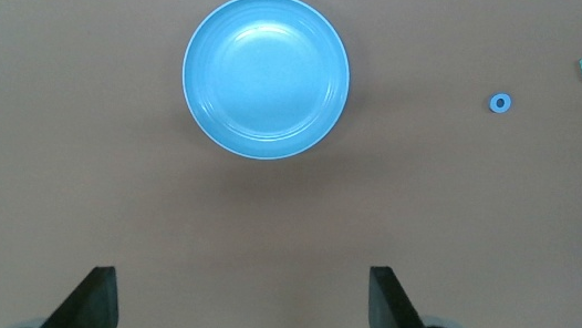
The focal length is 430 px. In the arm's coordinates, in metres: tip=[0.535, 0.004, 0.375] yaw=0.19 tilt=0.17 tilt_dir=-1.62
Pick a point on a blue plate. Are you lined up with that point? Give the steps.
Blue plate: at (266, 64)
Where the gripper would land: (274, 87)
Error right in the picture ≈ -0.010 m
Error up in the picture ≈ 0.027 m
Picture right, in the arm's axes = (cos(yaw), sin(yaw)) = (cos(0.19), sin(0.19)) = (0.982, 0.189)
Picture up, in the arm's axes = (-sin(yaw), cos(yaw)) = (-0.189, 0.982)
Move = error right · picture right + error up · picture up = -0.010 · (0.982, 0.189) + 0.027 · (-0.189, 0.982) = (-0.015, 0.025) m
New position = tip + move = (0.535, 0.004) + (-0.015, 0.025) = (0.520, 0.029) m
Distance to move = √((-0.015)² + 0.025²) = 0.029 m
Lined up (within 0.02 m)? 0.029 ≥ 0.02, so no
